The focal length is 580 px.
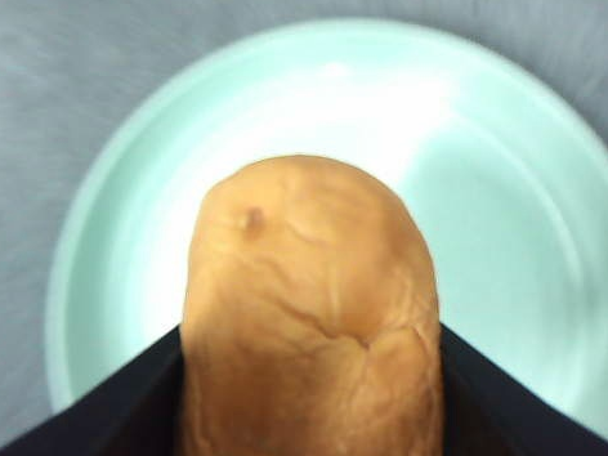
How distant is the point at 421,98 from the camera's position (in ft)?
0.674

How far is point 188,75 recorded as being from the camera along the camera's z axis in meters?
0.211

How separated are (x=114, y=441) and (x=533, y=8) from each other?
20.6 centimetres

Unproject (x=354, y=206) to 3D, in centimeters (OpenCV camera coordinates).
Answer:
(0.9, -0.4, 10.0)

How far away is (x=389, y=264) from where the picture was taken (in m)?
0.096

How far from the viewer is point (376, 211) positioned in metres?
0.101

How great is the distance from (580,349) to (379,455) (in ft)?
0.416

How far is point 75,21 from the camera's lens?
25.0cm

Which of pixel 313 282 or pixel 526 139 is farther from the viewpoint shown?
pixel 526 139

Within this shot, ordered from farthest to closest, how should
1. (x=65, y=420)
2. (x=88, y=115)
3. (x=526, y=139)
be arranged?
(x=88, y=115) → (x=526, y=139) → (x=65, y=420)

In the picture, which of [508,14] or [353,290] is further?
[508,14]

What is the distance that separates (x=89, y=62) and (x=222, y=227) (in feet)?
0.588

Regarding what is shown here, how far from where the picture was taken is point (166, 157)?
21.8 centimetres

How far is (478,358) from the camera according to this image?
0.105 m

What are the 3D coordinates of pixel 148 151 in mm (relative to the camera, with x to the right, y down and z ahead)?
(-58, -29, 216)

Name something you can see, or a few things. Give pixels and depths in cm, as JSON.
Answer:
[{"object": "orange-brown potato", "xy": [308, 342], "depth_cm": 9.0}, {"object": "green plate", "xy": [501, 187], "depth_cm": 20.1}]

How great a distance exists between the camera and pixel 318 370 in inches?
3.51
